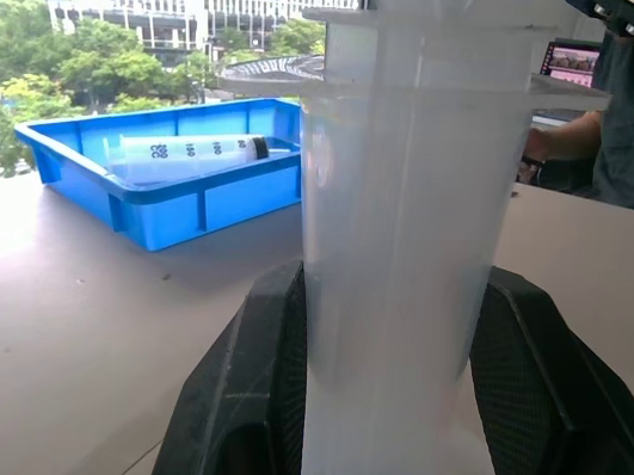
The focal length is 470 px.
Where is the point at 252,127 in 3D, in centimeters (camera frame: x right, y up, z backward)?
(-9.0, 15.6, -67.1)

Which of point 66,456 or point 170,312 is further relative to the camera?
point 170,312

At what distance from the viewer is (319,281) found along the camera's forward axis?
8.6 cm

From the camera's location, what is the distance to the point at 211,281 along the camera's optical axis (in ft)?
1.309

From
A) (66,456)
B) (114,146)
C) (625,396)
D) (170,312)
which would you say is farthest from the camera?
(114,146)

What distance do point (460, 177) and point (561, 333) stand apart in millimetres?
28

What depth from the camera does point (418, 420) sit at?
0.090 m

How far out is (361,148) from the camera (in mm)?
72

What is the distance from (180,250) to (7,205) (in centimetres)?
21.1

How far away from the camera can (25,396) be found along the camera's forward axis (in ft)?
0.894

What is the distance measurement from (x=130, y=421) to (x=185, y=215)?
209mm

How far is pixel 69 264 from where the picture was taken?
15.98 inches

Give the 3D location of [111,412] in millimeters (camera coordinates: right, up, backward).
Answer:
(-116, -99, -267)

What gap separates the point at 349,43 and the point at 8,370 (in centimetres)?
31.4

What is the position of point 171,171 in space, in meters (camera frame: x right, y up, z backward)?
(-0.150, 0.069, -0.497)

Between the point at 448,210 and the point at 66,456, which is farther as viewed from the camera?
the point at 66,456

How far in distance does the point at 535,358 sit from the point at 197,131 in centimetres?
61.3

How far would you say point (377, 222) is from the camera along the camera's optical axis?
2.97 inches

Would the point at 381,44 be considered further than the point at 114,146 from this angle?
No

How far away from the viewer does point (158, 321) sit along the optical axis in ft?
1.129

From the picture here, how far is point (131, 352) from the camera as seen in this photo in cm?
31.3

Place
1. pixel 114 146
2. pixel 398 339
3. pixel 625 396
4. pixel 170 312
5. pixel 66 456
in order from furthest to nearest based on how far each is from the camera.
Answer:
pixel 114 146 > pixel 170 312 > pixel 66 456 > pixel 398 339 > pixel 625 396
